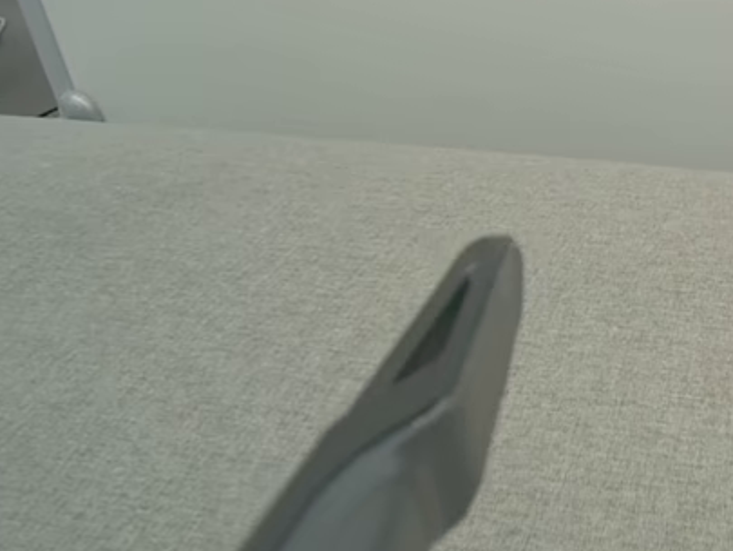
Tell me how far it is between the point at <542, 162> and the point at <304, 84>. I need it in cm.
My estimate is 36.2 centimeters.
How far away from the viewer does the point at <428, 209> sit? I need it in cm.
The depth is 40.6 centimeters.
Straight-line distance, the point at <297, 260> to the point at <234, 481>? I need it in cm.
Just about 11.3 centimeters.
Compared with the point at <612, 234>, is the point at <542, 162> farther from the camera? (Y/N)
Y
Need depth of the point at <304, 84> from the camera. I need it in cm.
Depth: 75.0 centimeters.
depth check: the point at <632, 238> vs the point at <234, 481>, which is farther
It's the point at <632, 238>.
